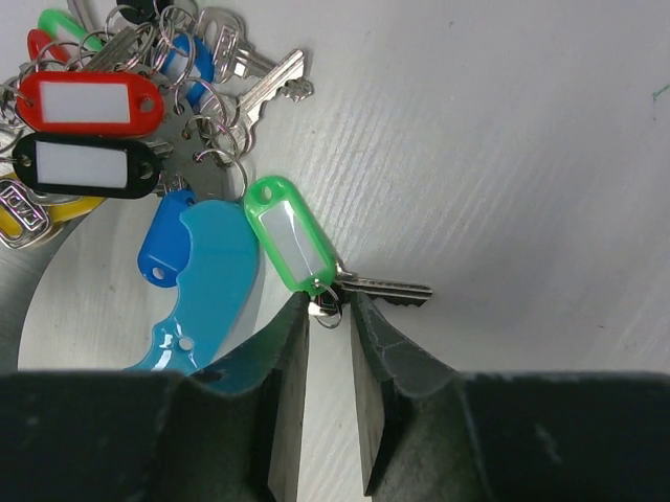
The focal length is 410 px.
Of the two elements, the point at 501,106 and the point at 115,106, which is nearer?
the point at 501,106

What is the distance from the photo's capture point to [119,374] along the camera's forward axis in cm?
3.5

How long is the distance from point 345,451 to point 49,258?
145 millimetres

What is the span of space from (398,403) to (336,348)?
0.389ft

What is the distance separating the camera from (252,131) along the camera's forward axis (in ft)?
0.505

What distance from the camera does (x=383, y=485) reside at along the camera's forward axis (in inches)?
2.94

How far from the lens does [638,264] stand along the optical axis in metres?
0.116

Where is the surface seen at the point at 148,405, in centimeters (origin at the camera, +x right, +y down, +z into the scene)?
(-1.5, 1.2, 3.3)

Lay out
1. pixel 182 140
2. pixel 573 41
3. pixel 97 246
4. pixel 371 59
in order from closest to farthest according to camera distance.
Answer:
pixel 573 41 → pixel 371 59 → pixel 182 140 → pixel 97 246

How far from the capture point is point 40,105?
14.4 centimetres

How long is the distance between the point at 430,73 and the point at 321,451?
0.152 m

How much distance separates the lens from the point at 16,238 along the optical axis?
0.495 feet

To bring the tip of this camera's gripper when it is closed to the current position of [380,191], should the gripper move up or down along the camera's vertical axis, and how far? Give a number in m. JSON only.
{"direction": "up", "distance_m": 0.038}

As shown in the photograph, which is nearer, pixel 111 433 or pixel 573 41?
pixel 111 433

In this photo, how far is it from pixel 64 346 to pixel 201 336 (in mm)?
120

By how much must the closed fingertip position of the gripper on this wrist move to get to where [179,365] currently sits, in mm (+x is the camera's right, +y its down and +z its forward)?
(-60, 28, 12)

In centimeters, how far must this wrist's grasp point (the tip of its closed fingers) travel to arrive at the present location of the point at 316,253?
1.7

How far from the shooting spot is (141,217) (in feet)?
0.604

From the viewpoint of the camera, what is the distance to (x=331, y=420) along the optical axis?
16.8cm

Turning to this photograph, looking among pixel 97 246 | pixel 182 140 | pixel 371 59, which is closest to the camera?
pixel 371 59

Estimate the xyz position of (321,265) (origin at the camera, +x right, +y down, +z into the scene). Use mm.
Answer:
(-5, 5, 151)

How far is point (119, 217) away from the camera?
19.0 centimetres

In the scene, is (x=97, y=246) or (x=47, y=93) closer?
(x=47, y=93)

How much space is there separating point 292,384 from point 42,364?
233 millimetres

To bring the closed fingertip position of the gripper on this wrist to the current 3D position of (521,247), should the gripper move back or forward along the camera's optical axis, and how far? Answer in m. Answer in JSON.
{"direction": "back", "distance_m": 0.023}

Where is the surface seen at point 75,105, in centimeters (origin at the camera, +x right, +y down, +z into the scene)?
(-9.3, -5.3, 14.5)
